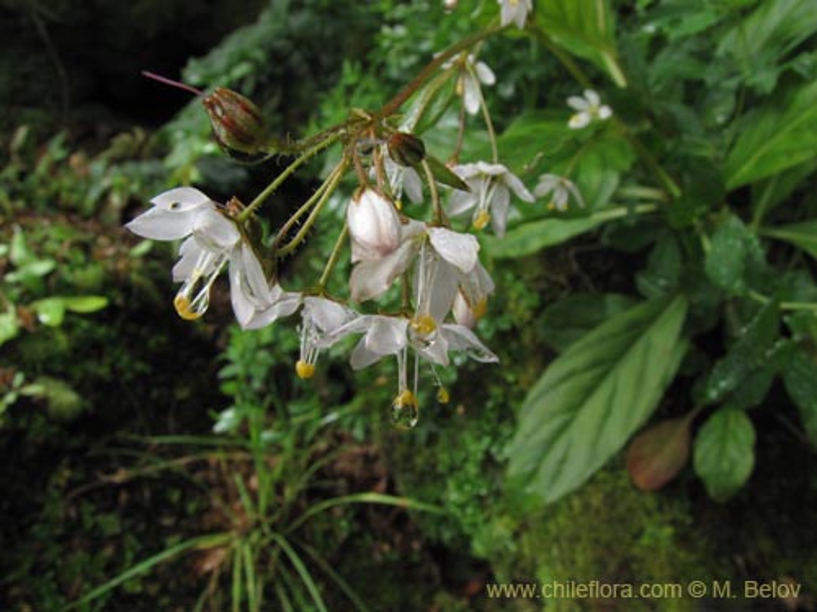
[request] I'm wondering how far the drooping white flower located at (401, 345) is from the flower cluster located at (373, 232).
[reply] 0.015 m.
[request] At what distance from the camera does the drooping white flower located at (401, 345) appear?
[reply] 0.115 m.
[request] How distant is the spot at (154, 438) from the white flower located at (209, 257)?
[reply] 0.124 m.
